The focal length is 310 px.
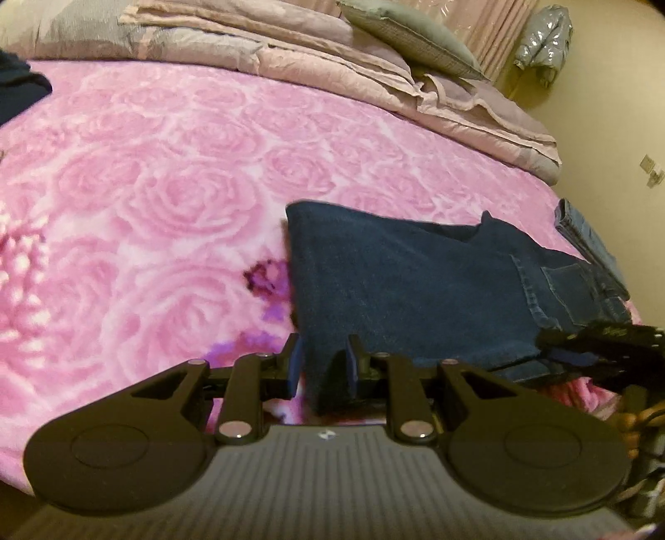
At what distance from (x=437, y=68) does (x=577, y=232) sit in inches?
23.07

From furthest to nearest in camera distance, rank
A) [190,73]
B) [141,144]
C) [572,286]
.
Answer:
[190,73] → [572,286] → [141,144]

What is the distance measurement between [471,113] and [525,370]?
2.507ft

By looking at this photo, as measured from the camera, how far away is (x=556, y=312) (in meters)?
0.313

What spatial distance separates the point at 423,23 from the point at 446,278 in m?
0.715

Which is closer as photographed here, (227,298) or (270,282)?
(227,298)

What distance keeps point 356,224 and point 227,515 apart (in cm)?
24.7

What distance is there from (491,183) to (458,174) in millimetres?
144

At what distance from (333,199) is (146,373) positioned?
0.824 ft

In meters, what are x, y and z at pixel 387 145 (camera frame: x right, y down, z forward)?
(0.109, -0.218, 0.527)

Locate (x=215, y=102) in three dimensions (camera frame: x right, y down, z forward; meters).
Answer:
(-0.174, -0.255, 0.417)

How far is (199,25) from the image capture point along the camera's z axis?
0.478 m

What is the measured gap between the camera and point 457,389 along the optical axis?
7.3 cm

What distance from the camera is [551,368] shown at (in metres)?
0.231

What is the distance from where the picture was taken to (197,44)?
0.492 metres

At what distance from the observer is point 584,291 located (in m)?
0.367

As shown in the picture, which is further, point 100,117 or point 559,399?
point 100,117

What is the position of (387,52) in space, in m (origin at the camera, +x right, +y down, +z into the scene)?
(0.151, -0.528, 0.627)

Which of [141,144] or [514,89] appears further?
[514,89]

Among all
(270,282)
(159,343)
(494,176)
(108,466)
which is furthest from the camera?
(494,176)

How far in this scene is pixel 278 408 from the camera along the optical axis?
0.517 ft

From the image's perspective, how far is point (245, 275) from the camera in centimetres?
21.7

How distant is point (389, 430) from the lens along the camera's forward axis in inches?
2.38
